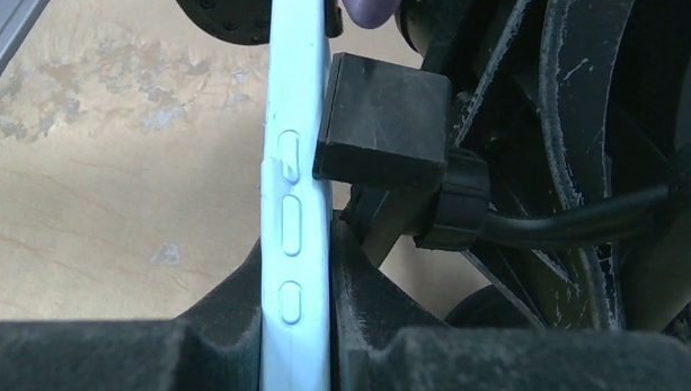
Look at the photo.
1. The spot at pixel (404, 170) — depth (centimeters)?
9.6cm
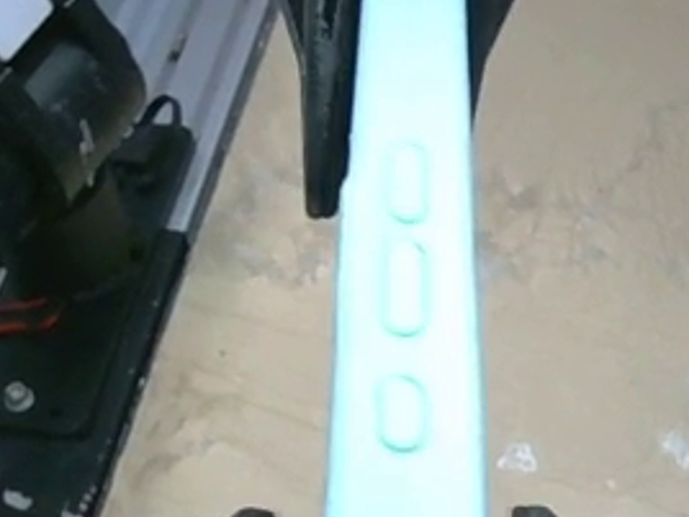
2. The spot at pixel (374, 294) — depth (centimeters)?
9.3cm
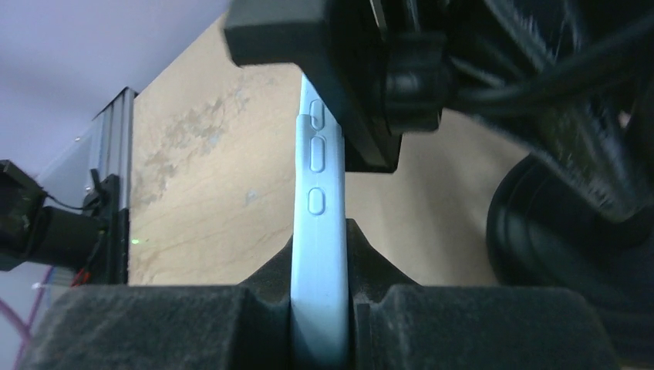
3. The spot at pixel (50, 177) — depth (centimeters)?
60.3cm
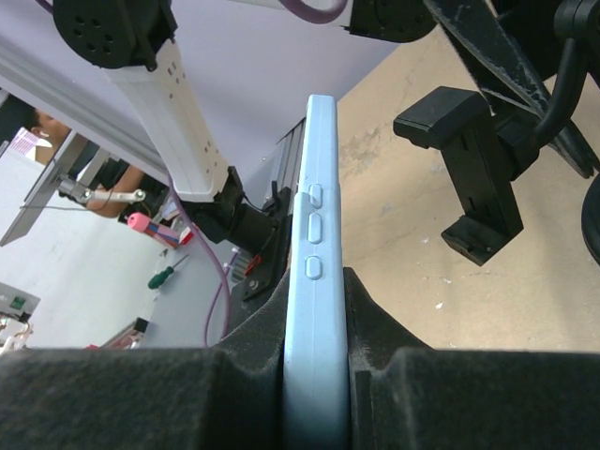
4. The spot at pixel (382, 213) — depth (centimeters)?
44.7cm
